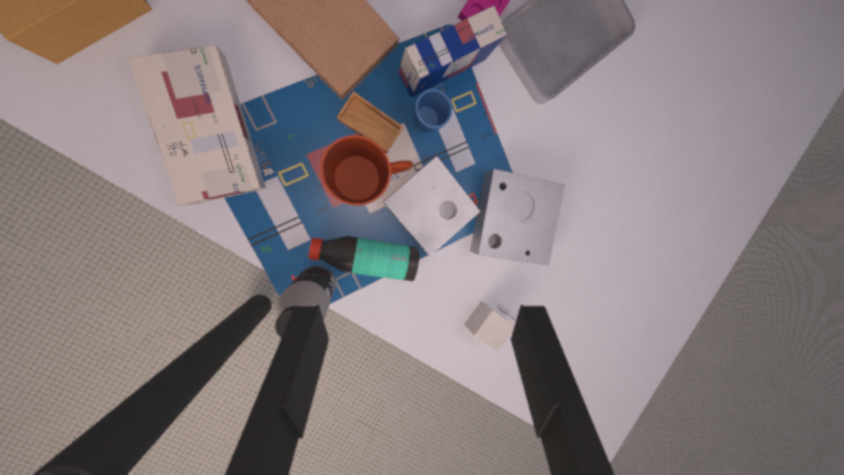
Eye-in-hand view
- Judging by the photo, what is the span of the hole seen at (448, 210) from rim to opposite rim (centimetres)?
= 3
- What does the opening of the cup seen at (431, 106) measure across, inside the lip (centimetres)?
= 4
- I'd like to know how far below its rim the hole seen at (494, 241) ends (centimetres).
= 2
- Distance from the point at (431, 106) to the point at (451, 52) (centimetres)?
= 8
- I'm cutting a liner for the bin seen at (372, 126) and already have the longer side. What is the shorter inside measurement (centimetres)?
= 4
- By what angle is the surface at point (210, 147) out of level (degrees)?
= 0
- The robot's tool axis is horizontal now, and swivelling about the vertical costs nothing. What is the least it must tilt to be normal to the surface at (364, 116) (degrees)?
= 89
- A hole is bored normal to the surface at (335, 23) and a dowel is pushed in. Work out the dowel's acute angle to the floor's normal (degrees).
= 0
